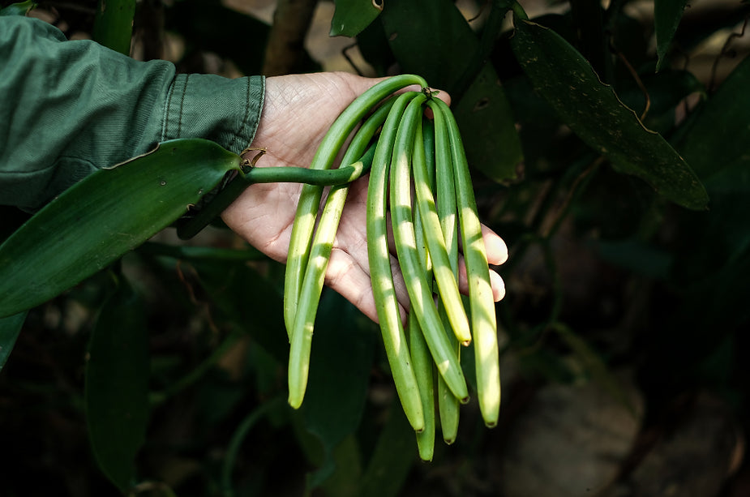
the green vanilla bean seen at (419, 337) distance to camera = 17.1 in.
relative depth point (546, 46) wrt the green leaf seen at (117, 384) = -3.1 in.
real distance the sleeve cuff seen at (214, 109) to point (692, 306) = 16.6 in.
